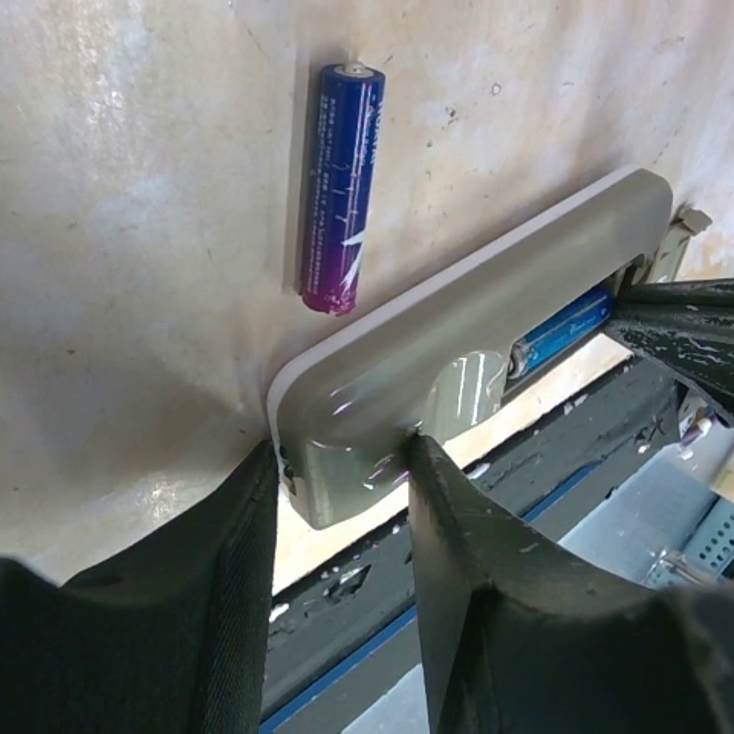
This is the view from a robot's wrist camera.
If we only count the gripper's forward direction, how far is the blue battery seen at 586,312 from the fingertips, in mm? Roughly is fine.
41
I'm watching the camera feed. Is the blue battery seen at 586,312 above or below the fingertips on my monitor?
above
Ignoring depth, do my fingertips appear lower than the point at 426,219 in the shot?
yes
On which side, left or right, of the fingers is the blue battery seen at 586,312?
right
